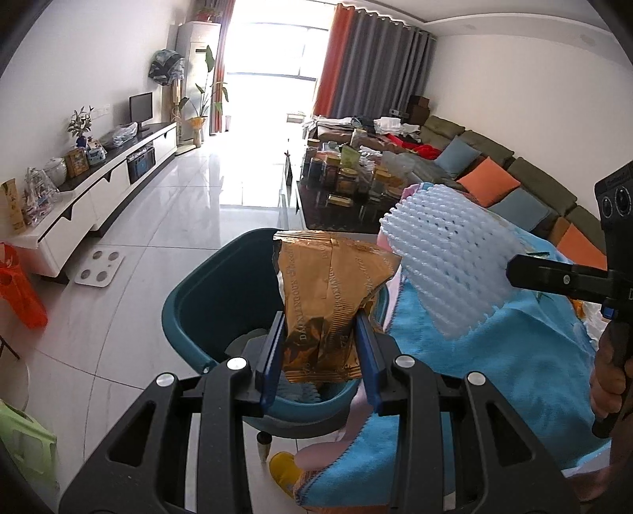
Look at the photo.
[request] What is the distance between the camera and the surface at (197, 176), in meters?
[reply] The camera is 1.853 m from the surface at (197, 176).
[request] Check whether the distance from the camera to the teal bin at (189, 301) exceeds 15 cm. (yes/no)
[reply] yes
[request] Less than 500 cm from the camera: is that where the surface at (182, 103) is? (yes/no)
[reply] yes
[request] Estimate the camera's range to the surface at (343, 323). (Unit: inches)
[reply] The surface at (343, 323) sits about 4.6 in away.
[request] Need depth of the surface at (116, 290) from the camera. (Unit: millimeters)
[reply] 824 mm from the camera.
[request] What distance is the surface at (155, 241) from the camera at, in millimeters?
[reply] Close to 1140 mm.
